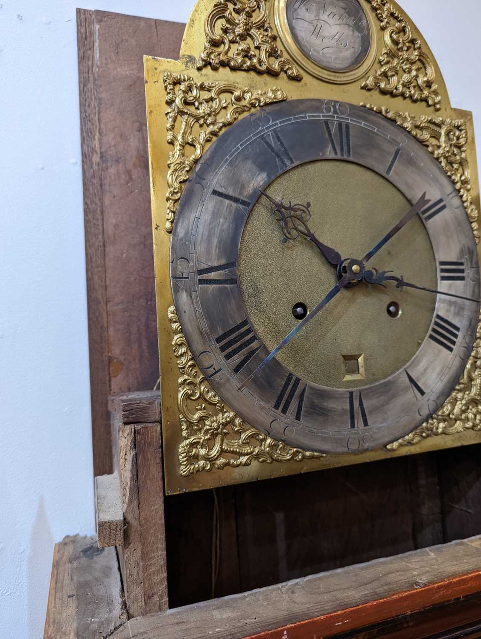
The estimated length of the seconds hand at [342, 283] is 203 mm.
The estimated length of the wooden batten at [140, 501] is 144 mm.
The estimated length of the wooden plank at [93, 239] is 380 mm.
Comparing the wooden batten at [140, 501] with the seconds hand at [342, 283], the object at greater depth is the seconds hand.
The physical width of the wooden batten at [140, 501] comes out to 28 mm.
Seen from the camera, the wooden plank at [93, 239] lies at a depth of 580 mm.
